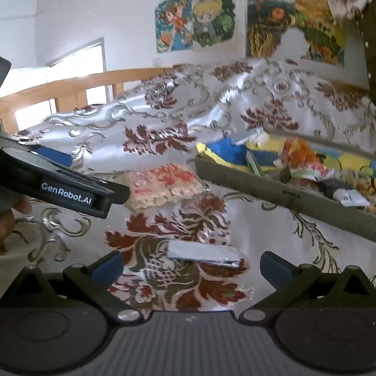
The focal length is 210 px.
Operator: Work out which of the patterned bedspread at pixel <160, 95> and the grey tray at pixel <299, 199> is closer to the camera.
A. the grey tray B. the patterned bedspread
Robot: A
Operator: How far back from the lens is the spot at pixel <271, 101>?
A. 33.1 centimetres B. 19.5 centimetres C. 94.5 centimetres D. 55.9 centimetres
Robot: D
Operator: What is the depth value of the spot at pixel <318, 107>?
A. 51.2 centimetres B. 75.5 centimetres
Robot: A
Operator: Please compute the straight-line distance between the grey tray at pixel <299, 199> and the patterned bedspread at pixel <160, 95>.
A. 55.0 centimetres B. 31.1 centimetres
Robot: A
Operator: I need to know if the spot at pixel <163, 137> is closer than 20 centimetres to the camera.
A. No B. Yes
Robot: A
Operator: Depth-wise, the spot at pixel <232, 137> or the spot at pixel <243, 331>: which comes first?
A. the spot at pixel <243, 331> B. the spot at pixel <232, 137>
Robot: A
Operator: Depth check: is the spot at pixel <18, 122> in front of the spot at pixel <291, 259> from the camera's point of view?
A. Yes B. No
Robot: B
